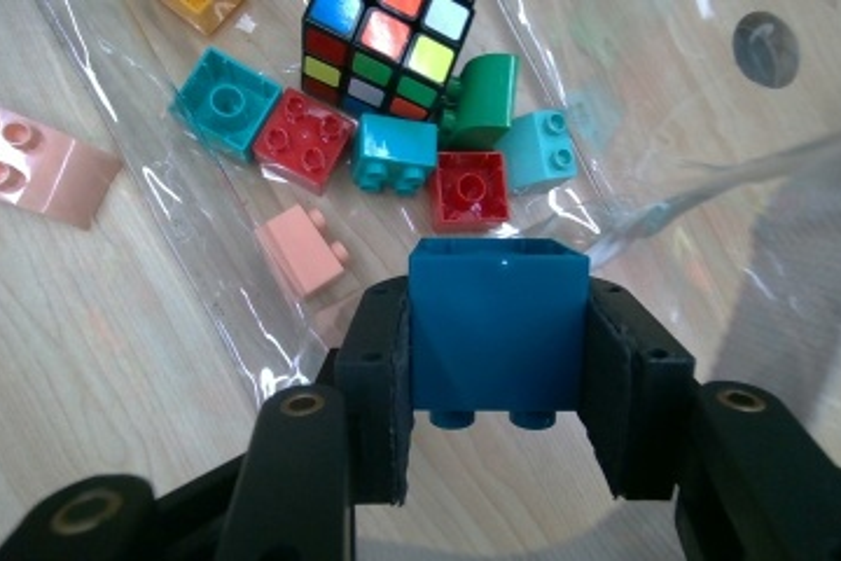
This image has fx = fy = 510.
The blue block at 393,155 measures 3.3 centimetres across.
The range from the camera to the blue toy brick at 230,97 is 20.4 centimetres.
